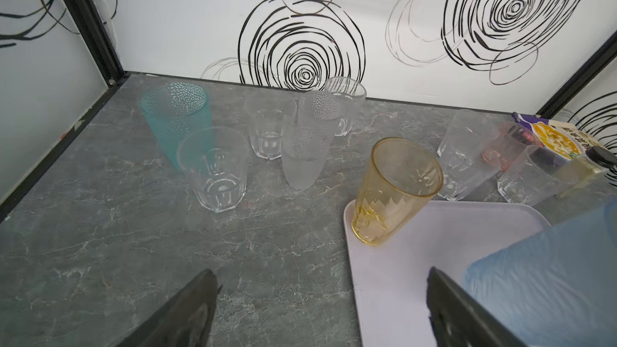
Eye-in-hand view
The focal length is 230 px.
Side offset from my fingertips to the tray at [455, 233]? No need to be exact.
Answer:
right 0.22 m
how far is the tray at [455, 233] in front of gripper along the direction its pointing
No need to be exact.
Answer:
0.22 m
